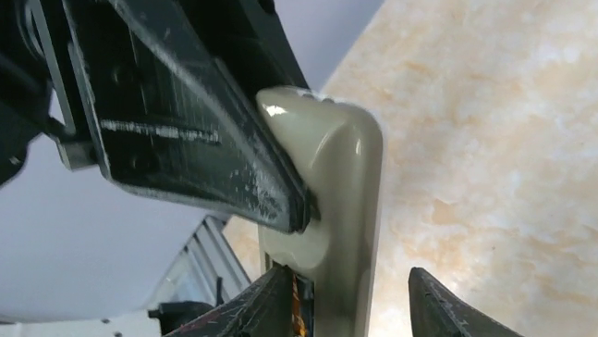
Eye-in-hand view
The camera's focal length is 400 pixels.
Distance from the claw tips to the remote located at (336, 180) is estimated at 5 cm.
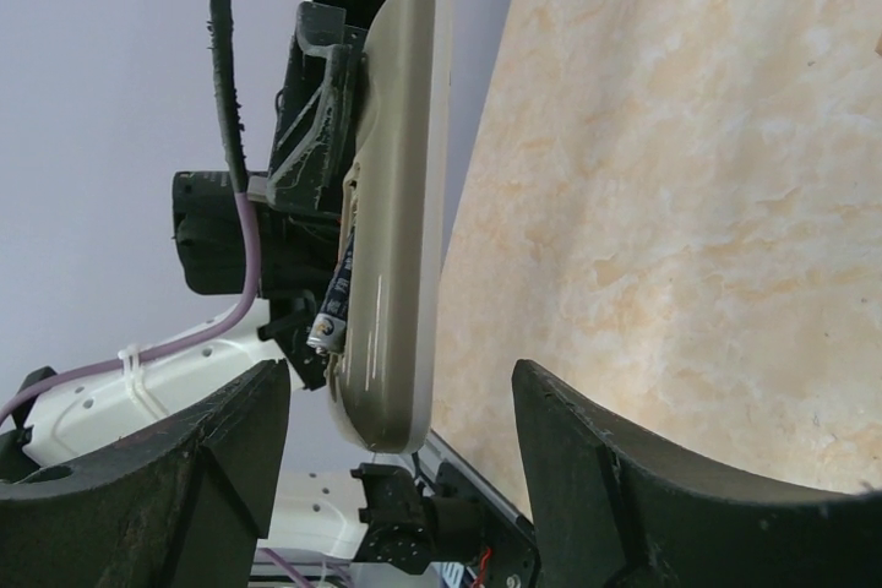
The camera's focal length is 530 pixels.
Distance from the claw tips to the remote control located at (404, 184) is estimated at 5 cm.
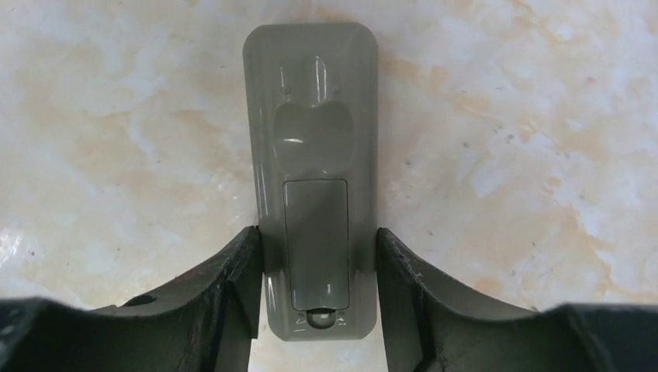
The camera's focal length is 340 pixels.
Distance from the claw tips to the grey remote control located at (314, 163) is estimated at 4 cm.
